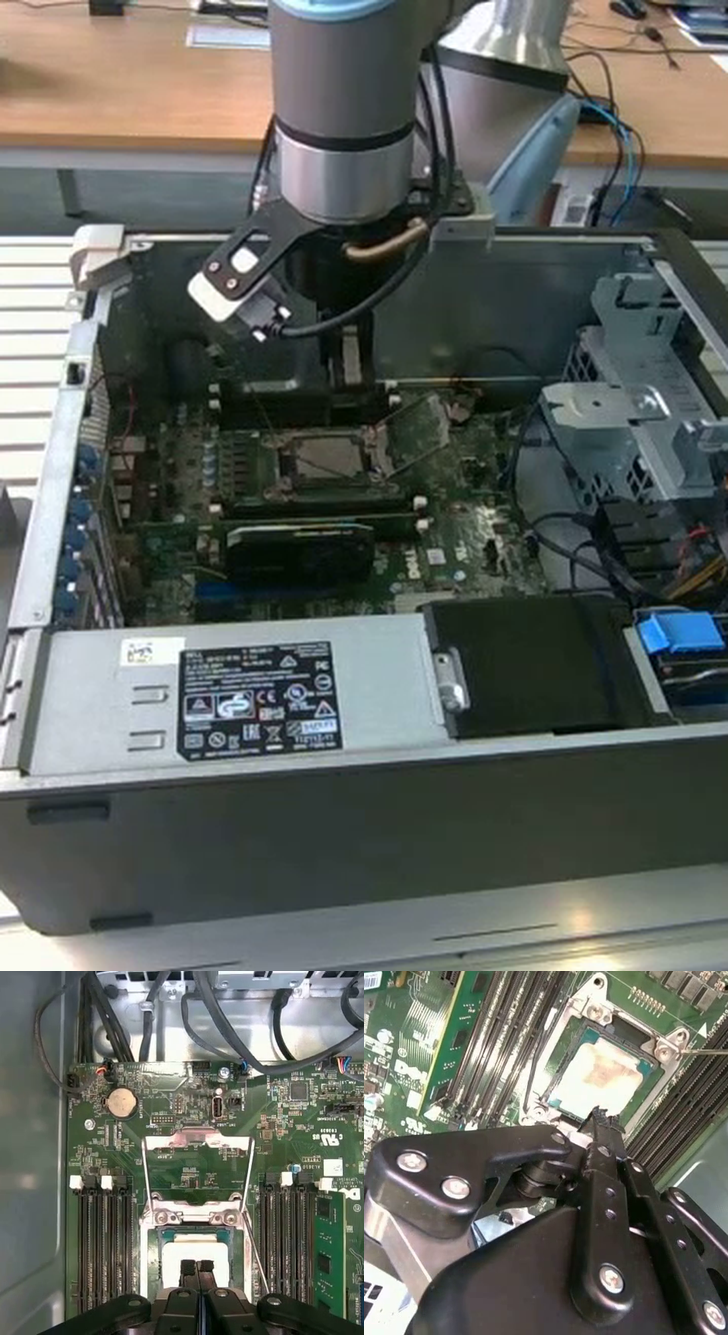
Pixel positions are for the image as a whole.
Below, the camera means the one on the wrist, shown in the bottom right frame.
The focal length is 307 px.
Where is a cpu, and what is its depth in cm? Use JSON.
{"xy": [600, 1073], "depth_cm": 17.9}
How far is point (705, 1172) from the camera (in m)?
0.208
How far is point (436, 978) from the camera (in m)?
0.157
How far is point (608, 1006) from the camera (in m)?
0.163
